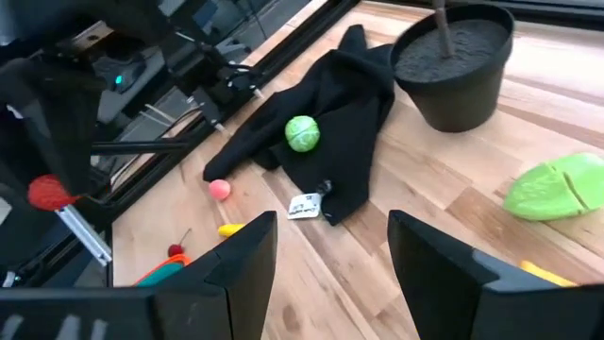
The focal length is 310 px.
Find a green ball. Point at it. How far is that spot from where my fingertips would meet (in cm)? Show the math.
Where the fingertips would meet: at (337, 222), depth ~ 10.9 cm
Green ball: at (302, 133), depth ~ 44.3 cm
Ahead = object depth - fingertip depth = 44.3 - 10.9 = 33.4 cm
Right of the fingertips ~ -1.8 cm
Down from the fingertips ~ -7.2 cm
Total distance = sqrt(ahead**2 + right**2 + down**2) = sqrt(33.4**2 + (-1.8)**2 + (-7.2)**2) = 34.2 cm
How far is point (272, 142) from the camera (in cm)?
50.6
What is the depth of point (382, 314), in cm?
28.8
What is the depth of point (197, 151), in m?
0.643
